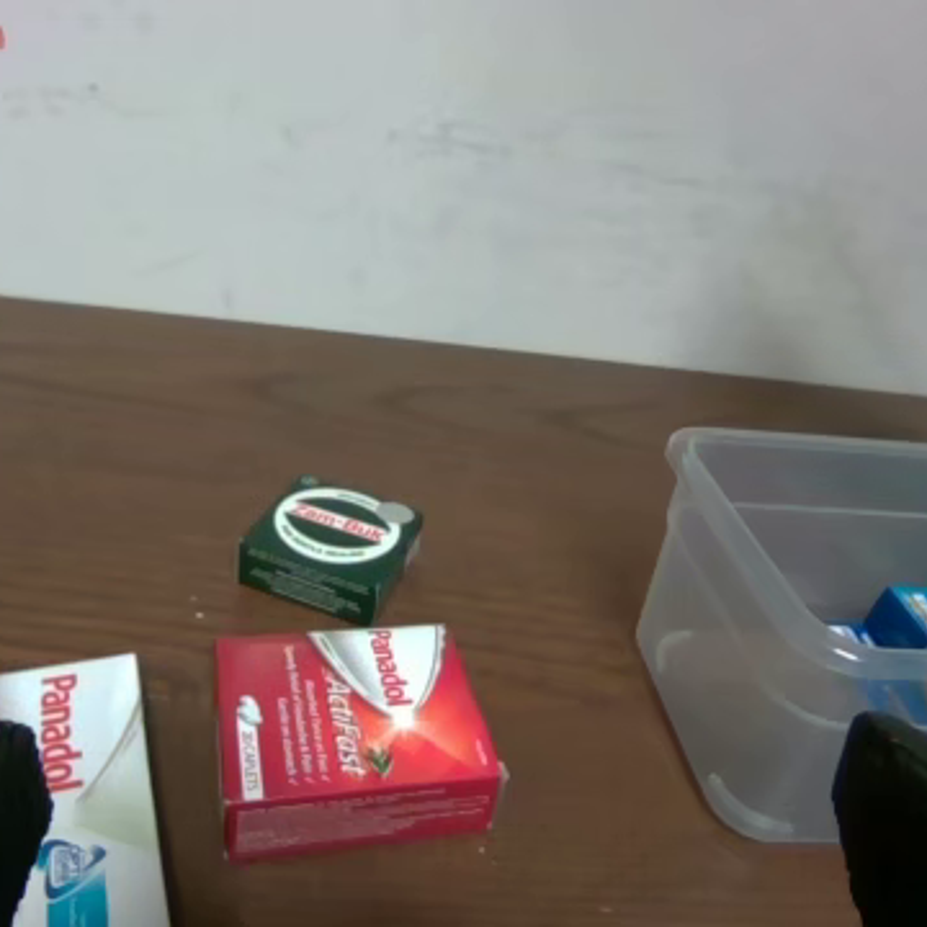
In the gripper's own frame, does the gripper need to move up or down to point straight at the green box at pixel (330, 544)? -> Down.
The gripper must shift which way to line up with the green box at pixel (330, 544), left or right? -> Left.
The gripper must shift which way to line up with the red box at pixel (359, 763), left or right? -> Left.
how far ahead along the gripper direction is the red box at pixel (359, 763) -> Roughly 123 mm.
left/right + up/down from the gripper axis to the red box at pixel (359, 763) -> Left: 19 mm / down: 126 mm.
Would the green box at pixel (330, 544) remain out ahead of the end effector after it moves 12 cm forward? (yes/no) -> Yes.
